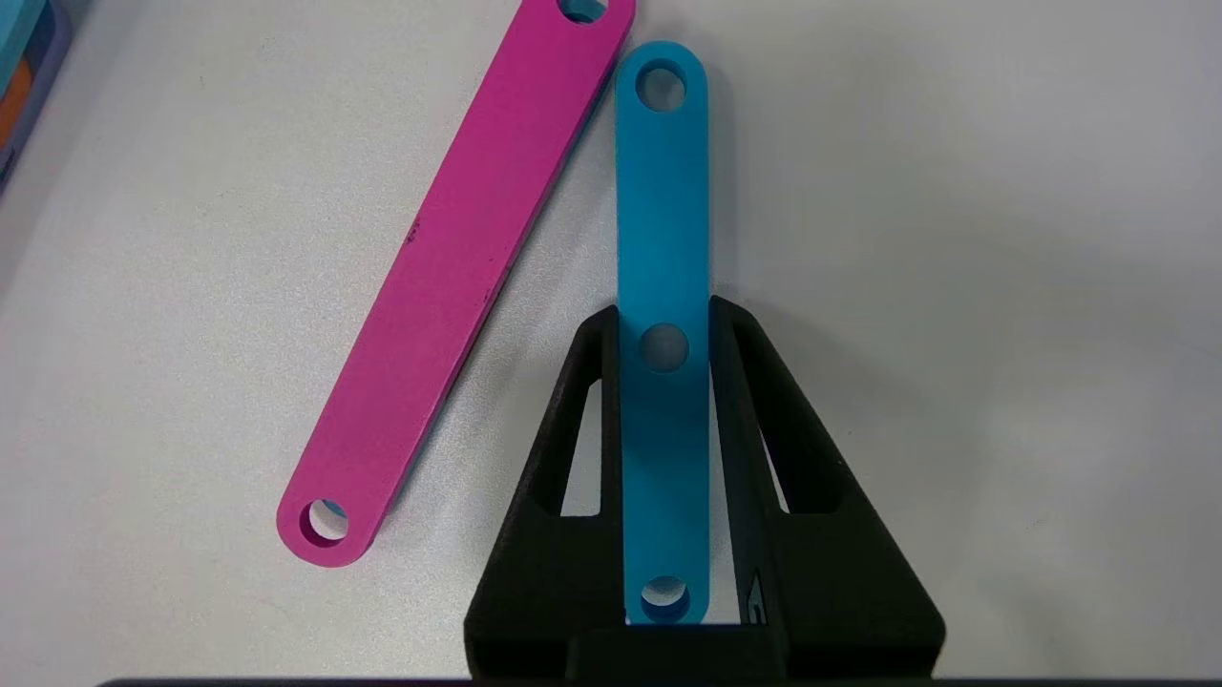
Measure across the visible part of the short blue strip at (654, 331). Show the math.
True size ≈ 1.7 cm
Edges: (620, 332), (708, 331)
Size in the image = √((708 - 620)² + (332 - 331)²) = 88 px
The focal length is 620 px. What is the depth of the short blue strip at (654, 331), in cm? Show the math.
Depth = focal length · true size / size in the image = 620 · 1.7 / 88 = 12.0 cm
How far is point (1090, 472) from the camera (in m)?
0.13
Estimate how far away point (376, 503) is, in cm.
12.2
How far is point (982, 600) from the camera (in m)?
0.13
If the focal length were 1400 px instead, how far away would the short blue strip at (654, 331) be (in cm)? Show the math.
Depth = focal length · true size / size in the image = 1400 · 1.7 / 88 = 27.0 cm
